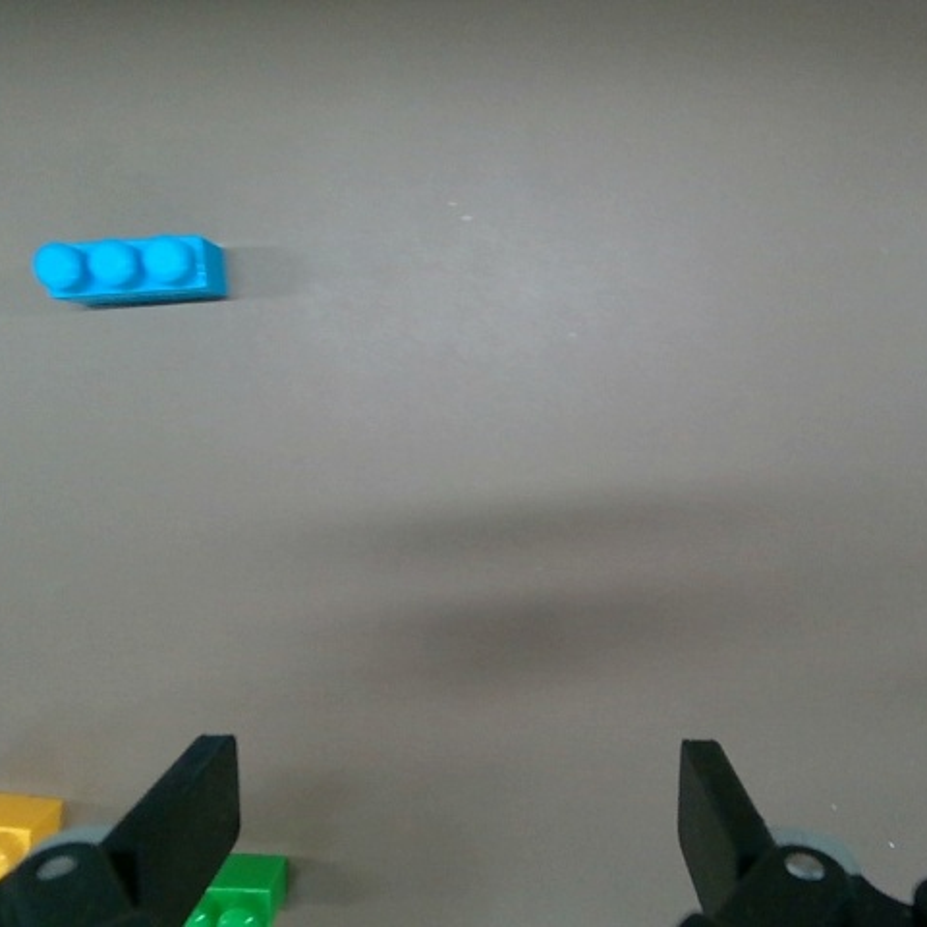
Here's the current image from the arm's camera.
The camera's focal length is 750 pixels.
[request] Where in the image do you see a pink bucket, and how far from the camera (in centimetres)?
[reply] Not in frame.
[request] Where in the image do you see the green brick, and how far from the camera (in centimetres)?
[reply] (242, 889), 50 centimeters
